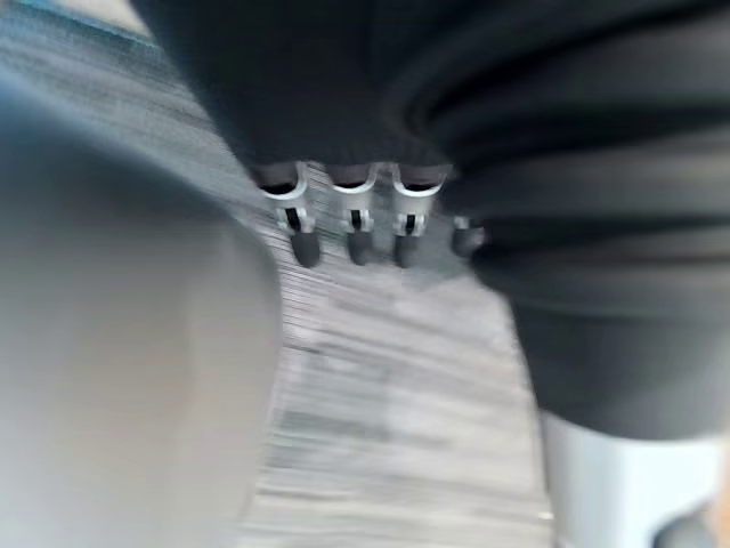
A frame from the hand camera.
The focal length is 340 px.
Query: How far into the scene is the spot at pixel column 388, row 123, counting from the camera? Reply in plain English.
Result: 7.1 centimeters from the camera.
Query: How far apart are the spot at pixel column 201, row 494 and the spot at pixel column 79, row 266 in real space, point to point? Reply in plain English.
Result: Around 8.0 centimeters, point to point.
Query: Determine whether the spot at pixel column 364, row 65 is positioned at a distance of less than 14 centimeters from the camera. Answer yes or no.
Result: yes
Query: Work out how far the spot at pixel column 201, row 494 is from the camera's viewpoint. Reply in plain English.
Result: 11.4 centimeters.
